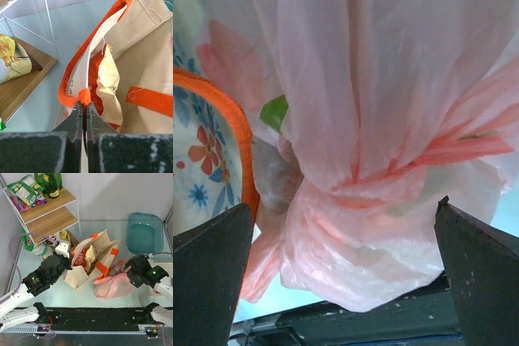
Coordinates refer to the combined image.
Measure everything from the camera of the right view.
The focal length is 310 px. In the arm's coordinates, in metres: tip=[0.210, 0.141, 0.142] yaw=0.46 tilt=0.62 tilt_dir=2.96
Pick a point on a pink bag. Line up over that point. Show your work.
Pink bag: at (383, 86)
Where the gripper would land: (394, 156)
Gap right in the image ≈ -0.021 m
Gap up in the image ≈ 0.037 m
Image right, in the arm's axes = (cos(yaw), sin(yaw)) = (cos(0.46), sin(0.46)) = (0.896, 0.444)
Image up, in the arm's axes = (-sin(yaw), cos(yaw)) = (-0.444, 0.896)
Move = gap right * image right + gap up * image up = -0.021 * (0.896, 0.444) + 0.037 * (-0.444, 0.896) = (-0.035, 0.024) m
Target = tip + move = (0.210, 0.141) + (-0.035, 0.024) = (0.175, 0.165) m
Length of the move = sqrt((-0.035)^2 + 0.024^2) = 0.042 m
Lined up to begin with (within 0.02 m)? 0.042 >= 0.02, so no
